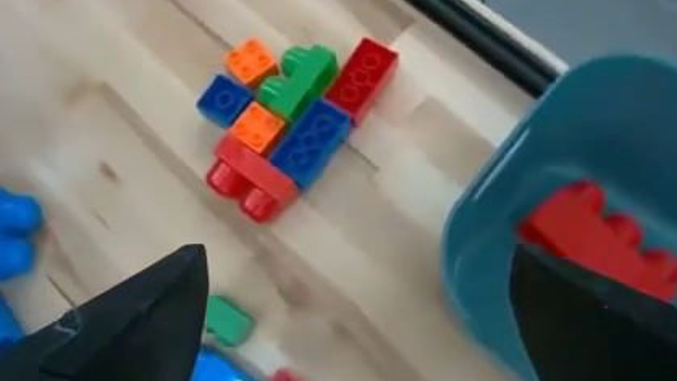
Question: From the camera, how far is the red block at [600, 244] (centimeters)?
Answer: approximately 34.4 cm

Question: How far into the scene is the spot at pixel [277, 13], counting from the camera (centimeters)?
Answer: approximately 44.7 cm

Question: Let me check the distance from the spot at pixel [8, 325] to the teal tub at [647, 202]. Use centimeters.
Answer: approximately 45.6 cm

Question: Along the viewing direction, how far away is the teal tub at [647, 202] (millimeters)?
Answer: approximately 373 mm

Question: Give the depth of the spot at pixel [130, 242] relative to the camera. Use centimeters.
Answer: approximately 38.9 cm

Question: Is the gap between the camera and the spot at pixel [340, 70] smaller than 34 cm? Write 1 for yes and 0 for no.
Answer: 0

